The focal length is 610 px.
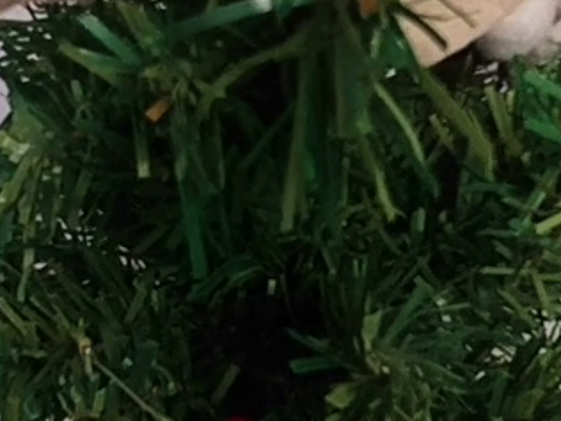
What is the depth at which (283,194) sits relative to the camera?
0.224 feet

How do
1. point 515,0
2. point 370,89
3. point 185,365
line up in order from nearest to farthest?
1. point 370,89
2. point 515,0
3. point 185,365

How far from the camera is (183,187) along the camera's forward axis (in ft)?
0.244

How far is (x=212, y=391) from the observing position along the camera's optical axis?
10.7 centimetres

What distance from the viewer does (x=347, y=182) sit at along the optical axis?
7.3 cm

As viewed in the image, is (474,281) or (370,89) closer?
(370,89)

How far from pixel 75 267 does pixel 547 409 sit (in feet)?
0.312

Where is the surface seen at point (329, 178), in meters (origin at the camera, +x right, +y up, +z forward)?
(0.005, 0.004, 0.068)

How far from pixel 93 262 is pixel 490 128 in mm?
74

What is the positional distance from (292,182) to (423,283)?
3.3 centimetres

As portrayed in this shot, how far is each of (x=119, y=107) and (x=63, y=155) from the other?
0.016 m

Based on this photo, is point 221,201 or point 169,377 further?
point 169,377

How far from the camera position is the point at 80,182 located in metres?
0.101

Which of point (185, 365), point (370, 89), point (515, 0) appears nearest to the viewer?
point (370, 89)

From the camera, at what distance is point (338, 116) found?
63mm

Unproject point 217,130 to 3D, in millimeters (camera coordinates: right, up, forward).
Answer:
(-7, 9, 71)

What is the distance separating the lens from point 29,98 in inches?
3.76

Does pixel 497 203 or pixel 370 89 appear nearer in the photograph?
pixel 370 89

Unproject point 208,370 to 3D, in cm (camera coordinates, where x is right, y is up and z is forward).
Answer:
(-1.3, -3.0, 11.0)

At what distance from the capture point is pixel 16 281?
10.2 cm

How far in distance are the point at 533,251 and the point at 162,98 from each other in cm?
6.9

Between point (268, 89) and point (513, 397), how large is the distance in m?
0.079

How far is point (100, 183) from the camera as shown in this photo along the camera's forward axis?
0.101 meters
